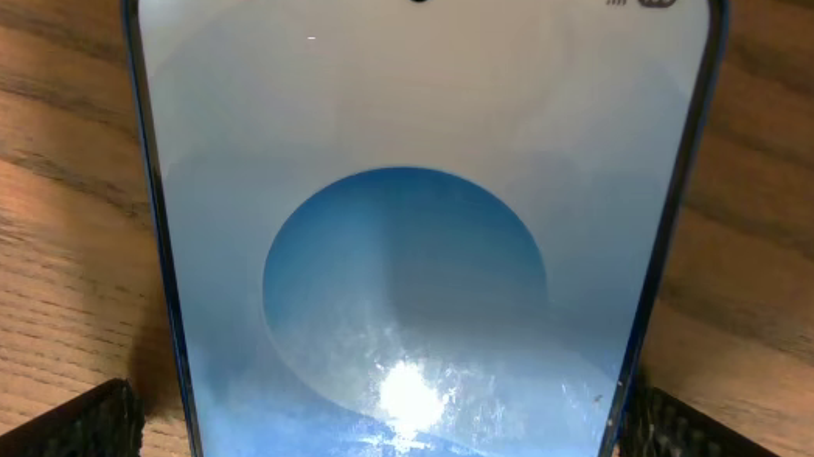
Find the gripper displacement, left-right and up-down in the camera view, that aligns it with the phone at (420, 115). Use metres. Digits only. Positive means right and up. Answer: [0.006, 0.056]
